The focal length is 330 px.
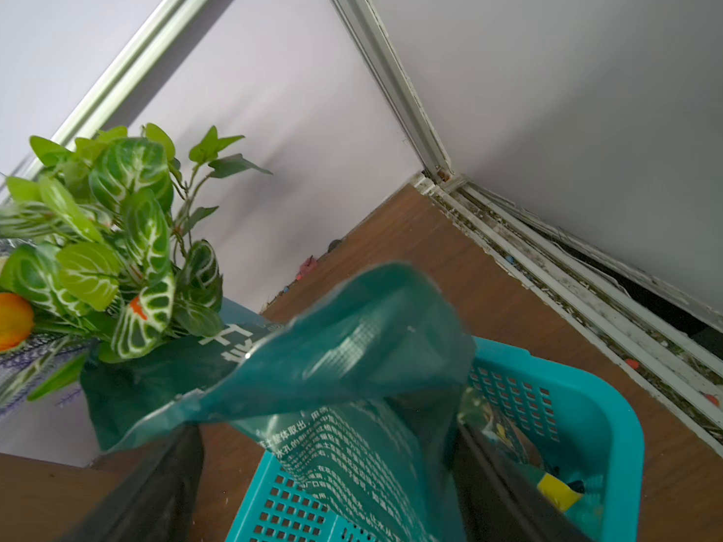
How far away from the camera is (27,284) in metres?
0.16

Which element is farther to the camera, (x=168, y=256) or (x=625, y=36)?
(x=625, y=36)

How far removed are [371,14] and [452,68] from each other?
5.41 inches

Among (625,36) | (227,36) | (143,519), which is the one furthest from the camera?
(227,36)

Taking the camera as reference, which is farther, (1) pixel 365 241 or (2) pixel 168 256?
(1) pixel 365 241

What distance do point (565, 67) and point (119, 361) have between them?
0.35m

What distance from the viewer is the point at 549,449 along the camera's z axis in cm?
29.2

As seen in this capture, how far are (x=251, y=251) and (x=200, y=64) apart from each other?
0.27 m

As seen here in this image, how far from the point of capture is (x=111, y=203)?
180mm

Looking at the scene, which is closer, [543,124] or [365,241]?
[543,124]

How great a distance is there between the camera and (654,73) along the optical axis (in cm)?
21.6

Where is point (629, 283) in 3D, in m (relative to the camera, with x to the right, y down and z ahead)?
(0.265, 0.011, 0.369)

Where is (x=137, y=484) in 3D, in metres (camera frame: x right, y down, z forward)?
(-0.045, 0.040, 0.062)

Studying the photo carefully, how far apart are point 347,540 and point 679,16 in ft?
1.35

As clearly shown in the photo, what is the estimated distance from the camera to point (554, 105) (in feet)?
0.97

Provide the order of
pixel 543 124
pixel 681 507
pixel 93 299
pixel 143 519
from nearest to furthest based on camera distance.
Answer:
1. pixel 143 519
2. pixel 93 299
3. pixel 681 507
4. pixel 543 124

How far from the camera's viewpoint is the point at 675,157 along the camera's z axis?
0.24 meters

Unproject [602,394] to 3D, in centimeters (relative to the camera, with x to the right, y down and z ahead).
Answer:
(14.2, 6.9, 22.1)

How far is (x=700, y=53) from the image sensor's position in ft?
0.62

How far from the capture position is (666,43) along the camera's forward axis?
0.654 ft

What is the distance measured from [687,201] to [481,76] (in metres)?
0.19

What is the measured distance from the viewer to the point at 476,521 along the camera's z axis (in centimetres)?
8.6

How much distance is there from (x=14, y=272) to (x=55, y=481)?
42.9 cm
